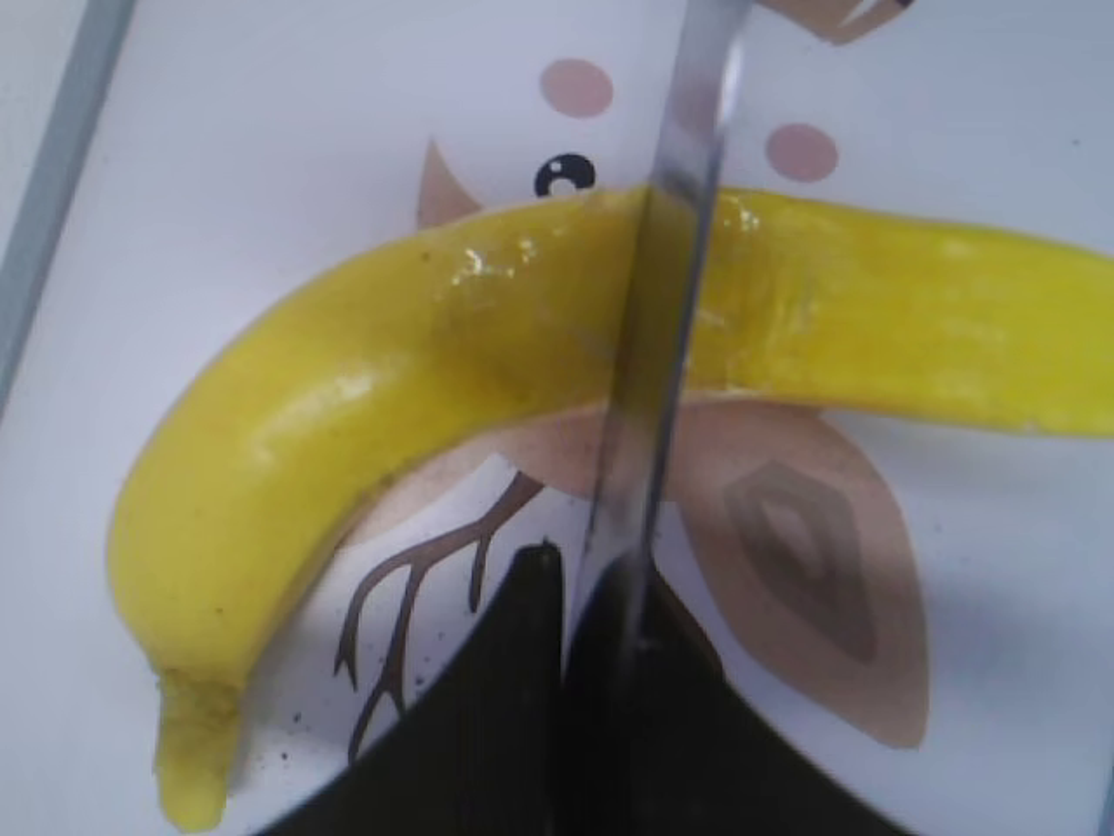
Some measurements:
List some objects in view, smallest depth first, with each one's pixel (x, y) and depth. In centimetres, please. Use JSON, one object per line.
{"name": "yellow banana", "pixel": [402, 352], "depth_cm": 11.5}
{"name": "white cutting board", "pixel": [242, 150], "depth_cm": 14.4}

